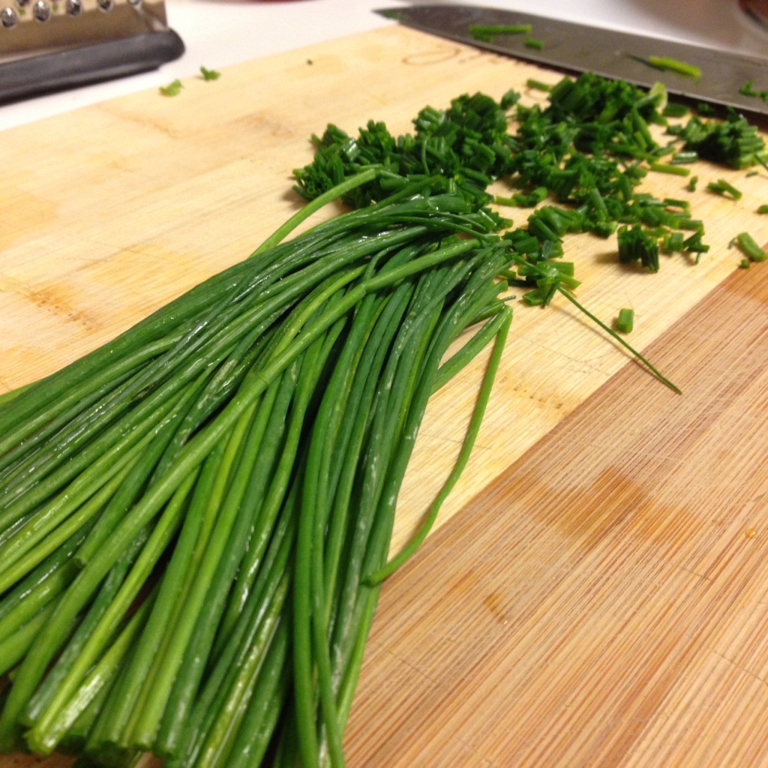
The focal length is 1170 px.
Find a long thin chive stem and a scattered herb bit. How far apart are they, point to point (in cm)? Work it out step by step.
Long thin chive stem: at (461, 457), depth ≈ 28.1 cm
Scattered herb bit: at (497, 31), depth ≈ 46.3 cm
Difference across the image ≈ 15.9 cm
Depth difference = 46.3 - 28.1 = 18.2 cm
Distance = sqrt(difference across the image^2 + depth difference^2) = sqrt(15.9^2 + 18.2^2) = 24.2 cm
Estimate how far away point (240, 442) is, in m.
0.26
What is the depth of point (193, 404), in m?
0.27
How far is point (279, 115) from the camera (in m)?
0.40
